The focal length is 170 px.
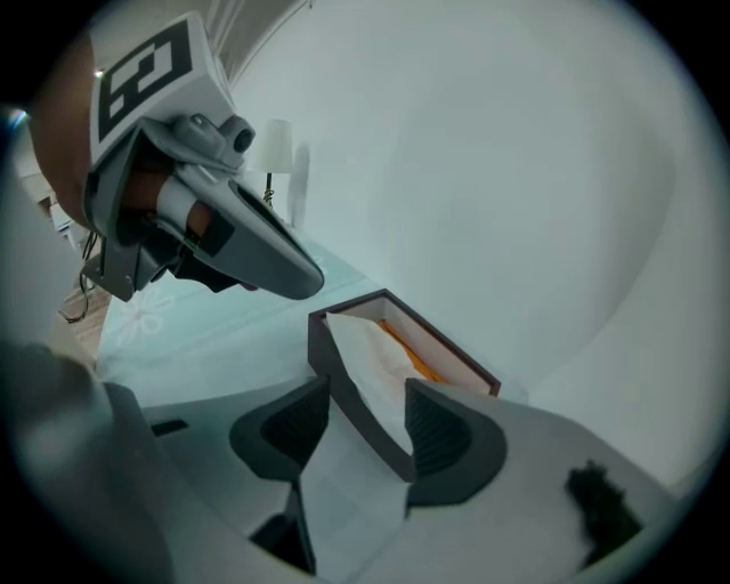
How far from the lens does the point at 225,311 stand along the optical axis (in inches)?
10.16

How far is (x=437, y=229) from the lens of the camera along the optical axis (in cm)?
31.7

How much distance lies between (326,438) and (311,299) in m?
0.246

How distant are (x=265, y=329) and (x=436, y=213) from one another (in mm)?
375

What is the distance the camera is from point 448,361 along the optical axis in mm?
200

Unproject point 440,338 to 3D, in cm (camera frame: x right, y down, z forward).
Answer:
(9.7, 6.1, 20.9)

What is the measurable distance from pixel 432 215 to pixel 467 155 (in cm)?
13.0

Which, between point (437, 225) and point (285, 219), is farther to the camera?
point (285, 219)

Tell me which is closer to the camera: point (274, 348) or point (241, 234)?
point (241, 234)

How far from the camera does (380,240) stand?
1.342ft

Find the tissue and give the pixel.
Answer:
(367, 345)

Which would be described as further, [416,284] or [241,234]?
[416,284]

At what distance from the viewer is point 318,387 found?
0.090 meters

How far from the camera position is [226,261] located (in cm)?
6.7

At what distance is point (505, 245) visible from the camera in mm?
245

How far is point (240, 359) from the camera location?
0.669 feet

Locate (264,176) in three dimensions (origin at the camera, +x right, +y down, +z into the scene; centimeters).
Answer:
(-52.8, -59.6, 71.9)

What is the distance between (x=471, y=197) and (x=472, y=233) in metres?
0.064
